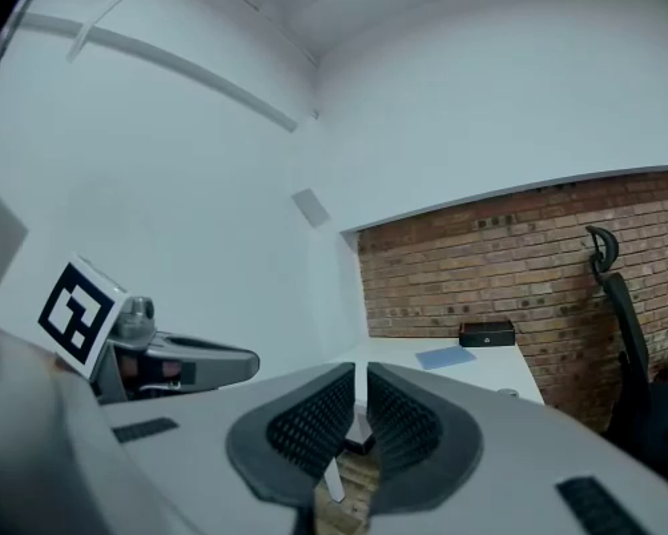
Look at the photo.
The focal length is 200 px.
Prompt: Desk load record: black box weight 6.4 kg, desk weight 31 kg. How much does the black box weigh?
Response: The black box weighs 6.4 kg.

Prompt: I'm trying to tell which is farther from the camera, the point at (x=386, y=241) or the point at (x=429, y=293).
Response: The point at (x=386, y=241) is deeper.

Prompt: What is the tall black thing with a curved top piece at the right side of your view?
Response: It looks like an office chair with a headrest.

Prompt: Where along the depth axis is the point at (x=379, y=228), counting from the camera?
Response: About 46.1 in.

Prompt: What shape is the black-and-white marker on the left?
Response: Square

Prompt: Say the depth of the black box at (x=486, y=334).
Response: Roughly 26.9 in from the viewpoint.

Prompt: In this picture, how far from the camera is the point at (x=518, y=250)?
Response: About 27.9 in from the camera.

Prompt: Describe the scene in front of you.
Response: I'm looking across a white surface in a room with plain white upper walls and a brick section on the right. My two dark gripper fingers are in the foreground, and a grey device with a black-and-white square marker is on the left. Further back there is a white desk with a black box and a flat blue item on it, and a black chair stands to the right.

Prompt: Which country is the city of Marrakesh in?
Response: Morocco

